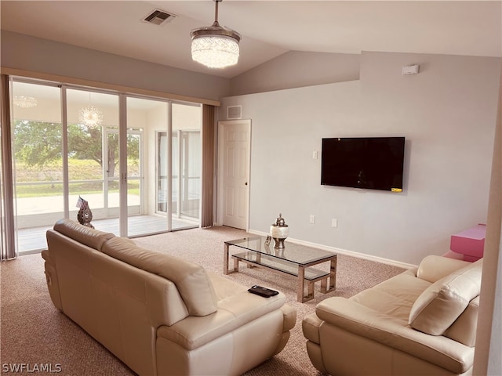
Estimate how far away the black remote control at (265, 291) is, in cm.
233.2
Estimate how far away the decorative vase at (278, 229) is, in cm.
393.6
